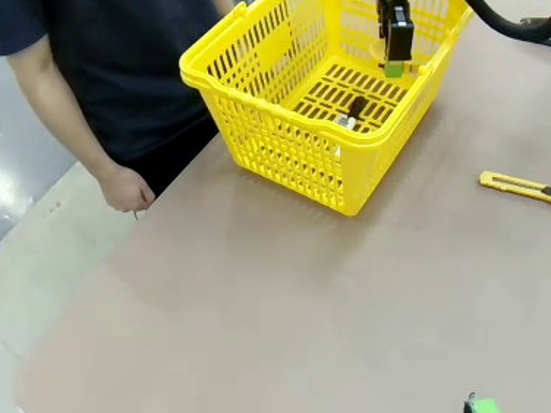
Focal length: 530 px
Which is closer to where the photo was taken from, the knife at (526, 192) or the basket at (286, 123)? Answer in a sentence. The basket sits closer.
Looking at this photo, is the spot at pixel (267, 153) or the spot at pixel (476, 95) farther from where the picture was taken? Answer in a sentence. I think the spot at pixel (476, 95).
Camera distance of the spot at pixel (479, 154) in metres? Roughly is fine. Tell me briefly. Around 0.73 m.
